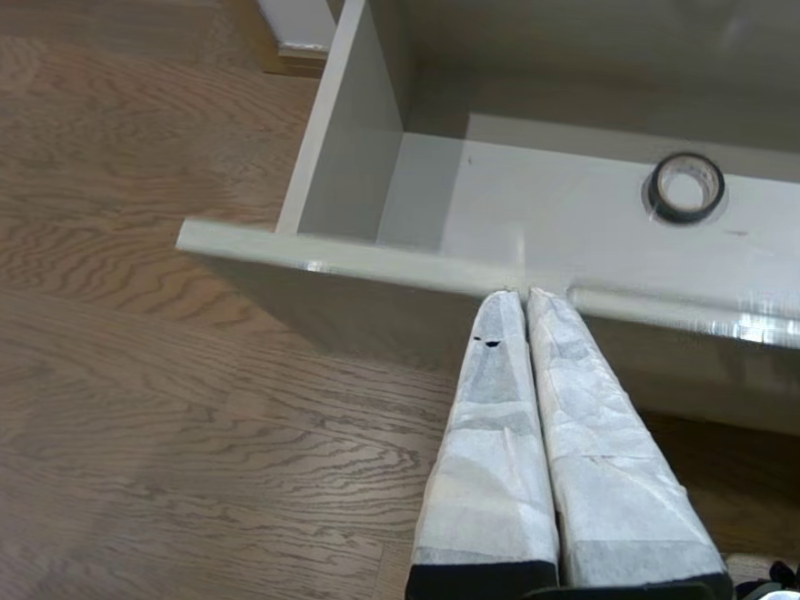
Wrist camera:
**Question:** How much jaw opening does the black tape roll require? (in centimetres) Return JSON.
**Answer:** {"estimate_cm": 6.4}

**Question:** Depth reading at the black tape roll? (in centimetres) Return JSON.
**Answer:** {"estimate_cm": 54.3}

